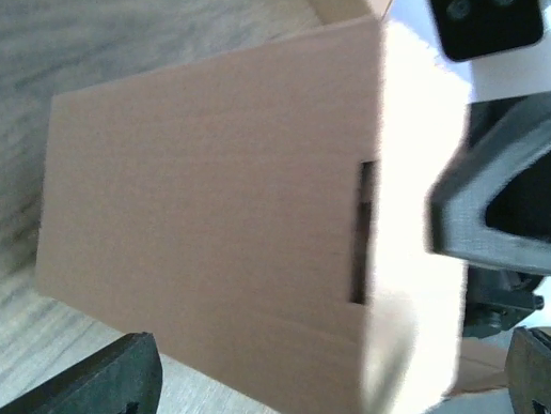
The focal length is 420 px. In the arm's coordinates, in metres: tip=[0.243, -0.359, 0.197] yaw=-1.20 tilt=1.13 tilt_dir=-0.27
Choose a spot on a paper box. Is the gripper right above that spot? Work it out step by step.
Paper box: at (216, 188)
Going straight down, the gripper lands at: (333, 356)
Offset right in the image ≈ -0.017 m
Offset up in the image ≈ 0.044 m
Image right, in the arm's axes = (cos(yaw), sin(yaw)) = (cos(-1.20), sin(-1.20)) = (0.362, -0.932)
Image up, in the arm's axes = (-sin(yaw), cos(yaw)) = (0.932, 0.362)
Move = offset right * image right + offset up * image up = -0.017 * (0.362, -0.932) + 0.044 * (0.932, 0.362) = (0.035, 0.032) m
Target = tip + move = (0.243, -0.359) + (0.035, 0.032) = (0.278, -0.327) m
Distance to move = sqrt(0.035^2 + 0.032^2) = 0.047 m
Lined up (within 0.02 m)? 0.047 >= 0.02, so no
